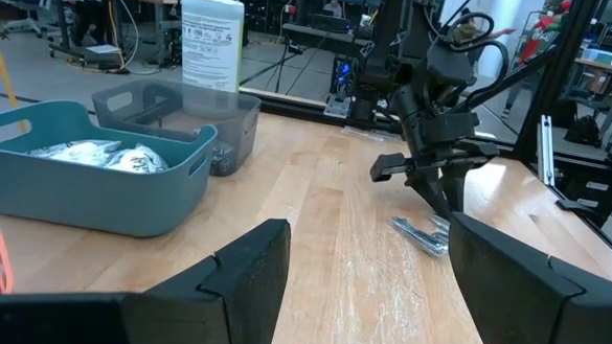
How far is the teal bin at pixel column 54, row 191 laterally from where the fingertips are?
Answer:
Left by 0.259 m.
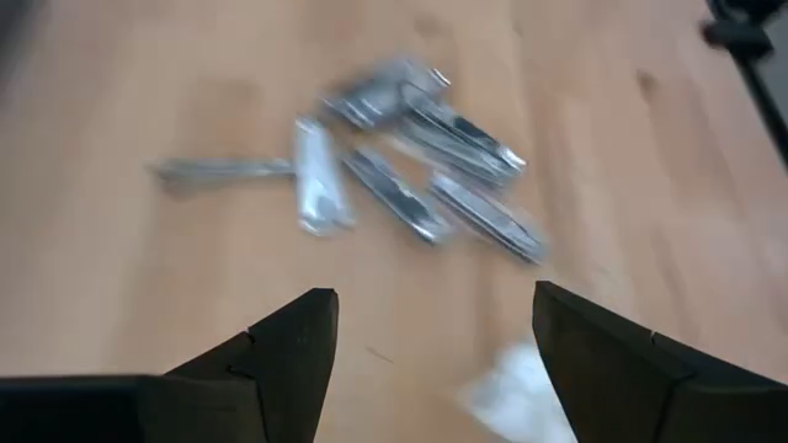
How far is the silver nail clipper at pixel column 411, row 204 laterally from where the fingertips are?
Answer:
Left by 0.002 m.
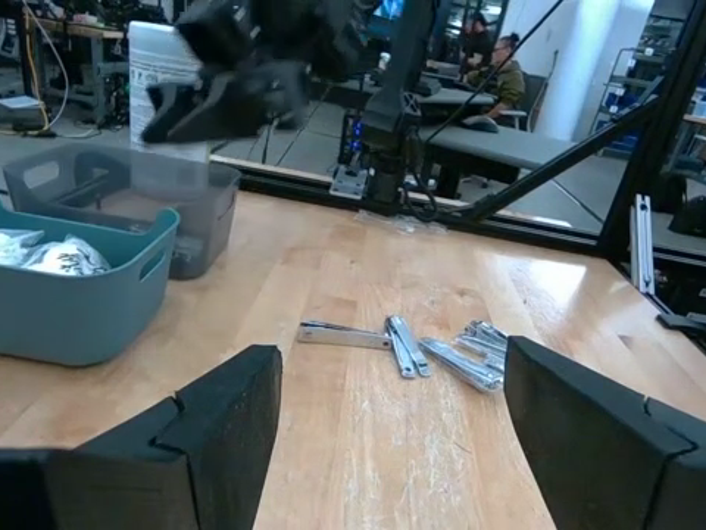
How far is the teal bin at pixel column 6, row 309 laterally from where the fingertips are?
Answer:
Left by 0.224 m.
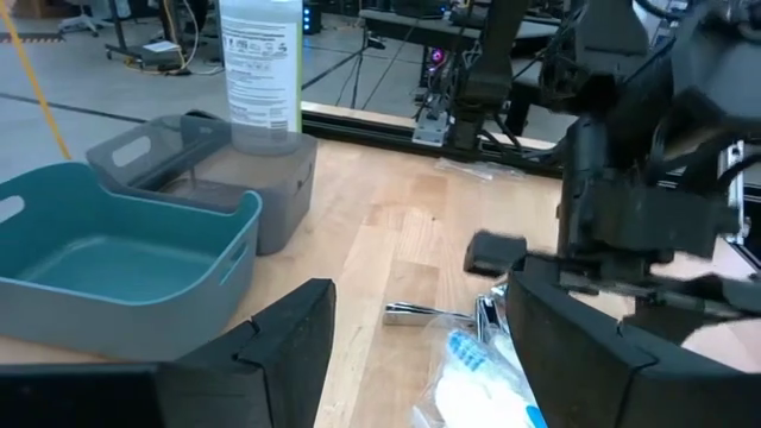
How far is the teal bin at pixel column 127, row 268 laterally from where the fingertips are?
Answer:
Left by 0.241 m.
